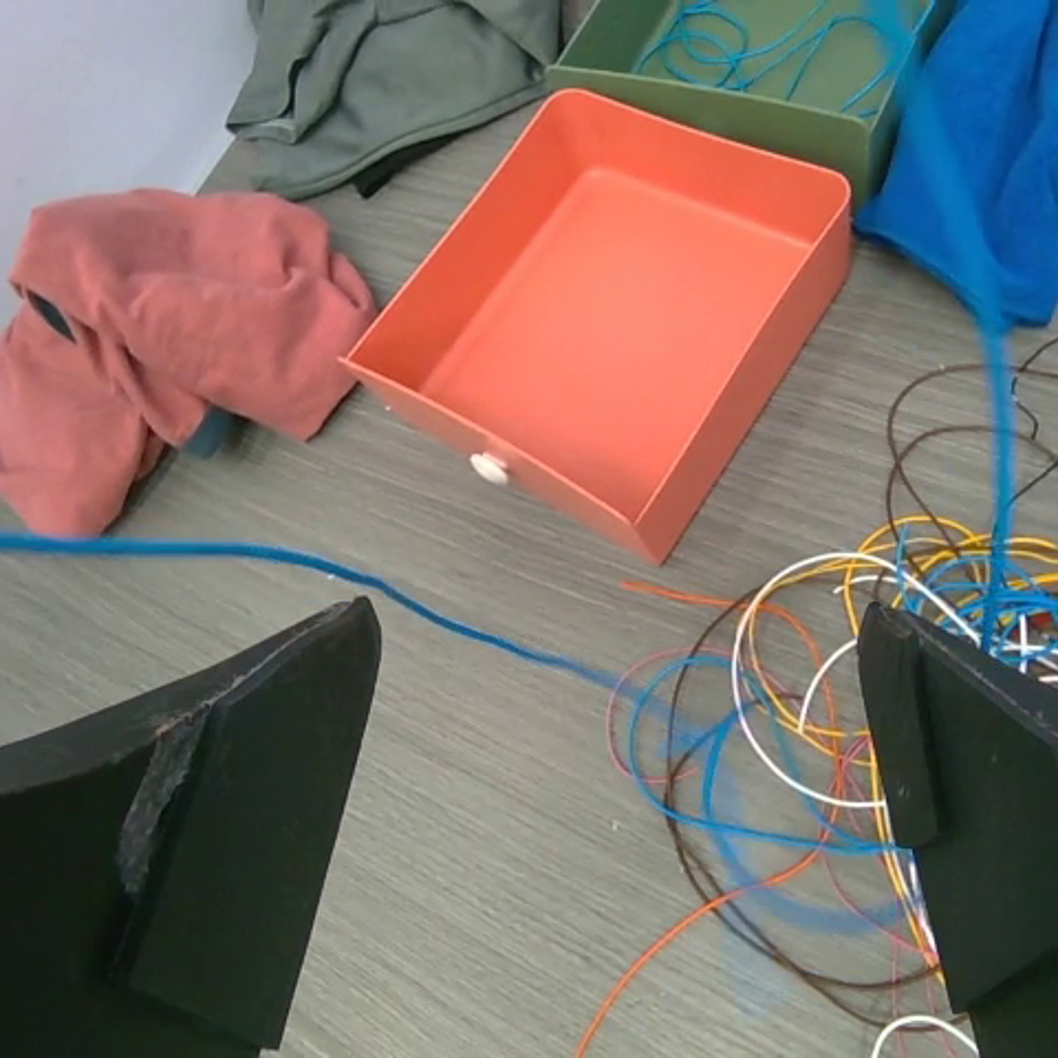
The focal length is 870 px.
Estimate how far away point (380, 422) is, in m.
0.49
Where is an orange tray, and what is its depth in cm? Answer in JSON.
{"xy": [598, 331], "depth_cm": 47.1}
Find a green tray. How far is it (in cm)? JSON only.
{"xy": [810, 126], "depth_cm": 41.5}
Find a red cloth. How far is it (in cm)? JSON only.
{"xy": [212, 298], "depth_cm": 45.4}
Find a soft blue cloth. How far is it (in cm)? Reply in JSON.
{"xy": [1050, 89], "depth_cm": 39.1}
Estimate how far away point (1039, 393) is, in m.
0.40
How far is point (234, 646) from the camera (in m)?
0.46
